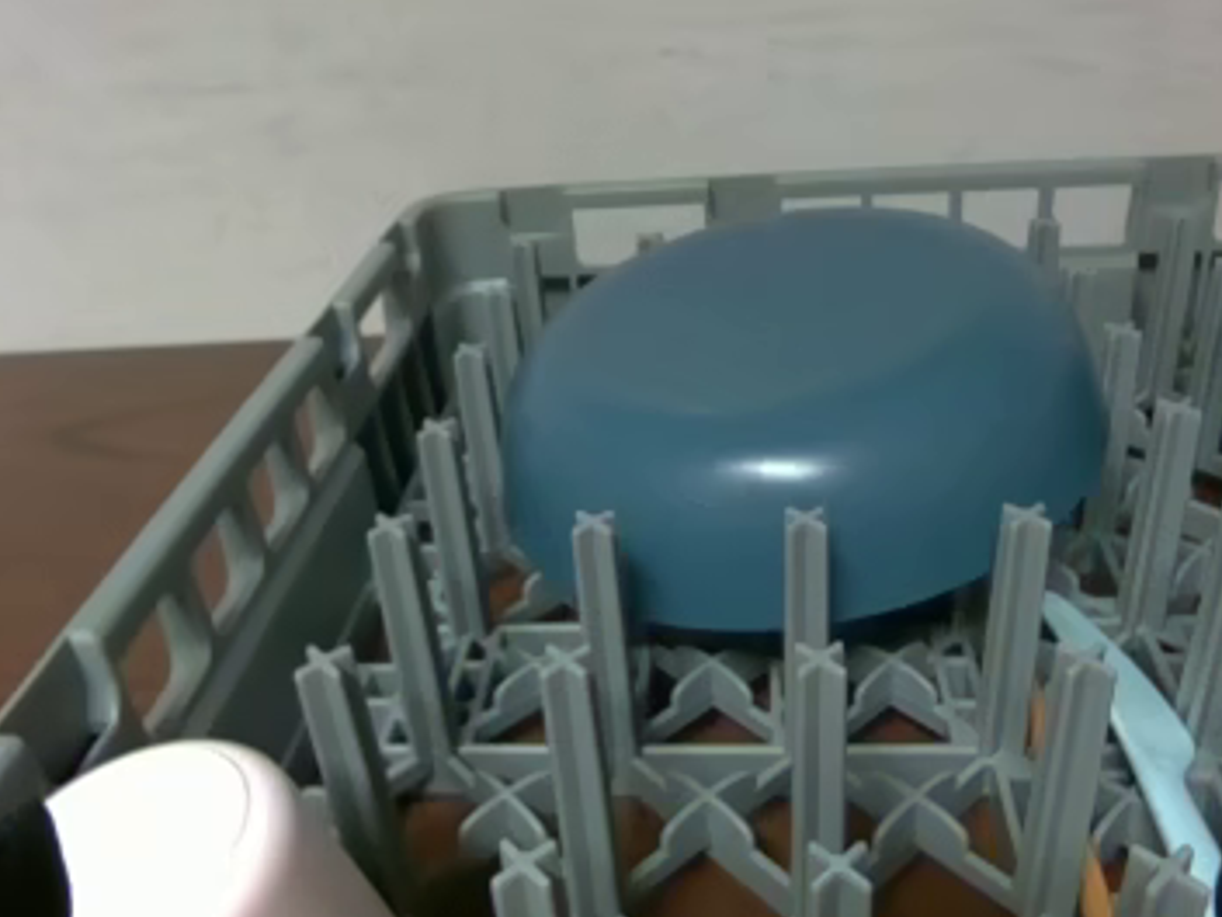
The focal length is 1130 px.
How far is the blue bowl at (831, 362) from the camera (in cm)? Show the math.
Physical size: about 17.3 cm
Edges: (509, 479), (1091, 362)
Size in the image = sqrt((1091 - 509)^2 + (479 - 362)^2) = 594 px
Distance = focal length * physical size / size in the image = 1130 * 17.3 / 594 = 32.9 cm
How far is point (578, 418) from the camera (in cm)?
32.5
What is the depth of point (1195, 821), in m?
0.27
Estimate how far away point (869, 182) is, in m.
0.49
